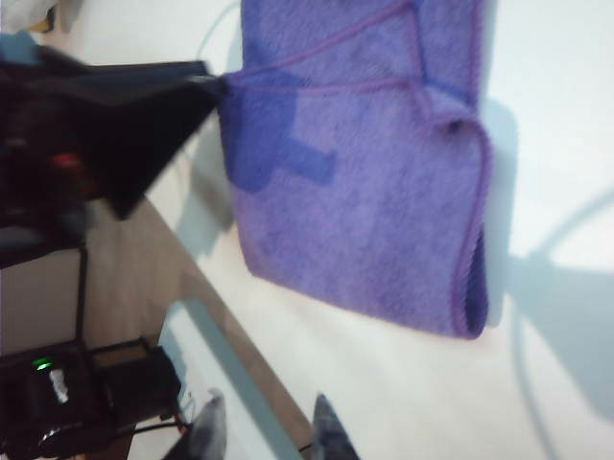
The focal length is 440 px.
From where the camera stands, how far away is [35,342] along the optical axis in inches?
130.79

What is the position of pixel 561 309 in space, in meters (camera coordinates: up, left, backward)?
(-0.029, -0.091, -0.160)

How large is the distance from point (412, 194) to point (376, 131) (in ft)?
0.110

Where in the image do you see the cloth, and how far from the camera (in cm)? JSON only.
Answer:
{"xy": [365, 172], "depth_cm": 20.8}

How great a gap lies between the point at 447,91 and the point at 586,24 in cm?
4.8

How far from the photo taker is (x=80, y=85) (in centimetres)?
18.6

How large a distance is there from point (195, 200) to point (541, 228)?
0.272 m

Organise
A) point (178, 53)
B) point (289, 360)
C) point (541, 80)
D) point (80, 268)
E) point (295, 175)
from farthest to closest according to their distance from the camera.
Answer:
point (80, 268) → point (178, 53) → point (289, 360) → point (295, 175) → point (541, 80)

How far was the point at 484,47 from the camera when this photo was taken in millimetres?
170

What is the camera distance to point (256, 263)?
0.931 ft

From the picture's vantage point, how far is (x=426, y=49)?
173 mm

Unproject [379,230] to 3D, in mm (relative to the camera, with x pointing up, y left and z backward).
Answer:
(-1, -32, -206)

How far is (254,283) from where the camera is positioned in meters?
0.310

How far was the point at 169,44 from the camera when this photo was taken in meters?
0.365

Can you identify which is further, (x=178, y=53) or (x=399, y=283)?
(x=178, y=53)

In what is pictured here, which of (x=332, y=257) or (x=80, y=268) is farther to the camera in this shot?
(x=80, y=268)

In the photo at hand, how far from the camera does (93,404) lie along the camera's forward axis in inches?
14.16

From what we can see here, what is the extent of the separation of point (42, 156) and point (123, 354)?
1.047 feet
